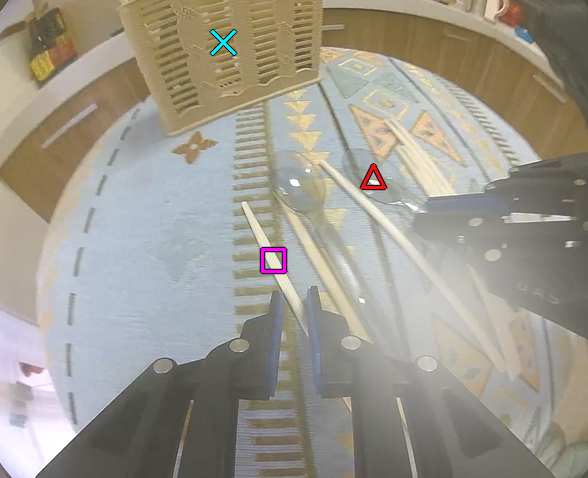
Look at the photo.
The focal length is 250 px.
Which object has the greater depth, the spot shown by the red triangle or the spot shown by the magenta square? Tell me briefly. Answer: I think the spot shown by the red triangle.
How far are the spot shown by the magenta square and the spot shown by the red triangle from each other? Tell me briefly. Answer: Close to 97 millimeters.
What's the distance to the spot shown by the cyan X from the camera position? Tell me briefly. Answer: Somewhere near 156 millimeters.
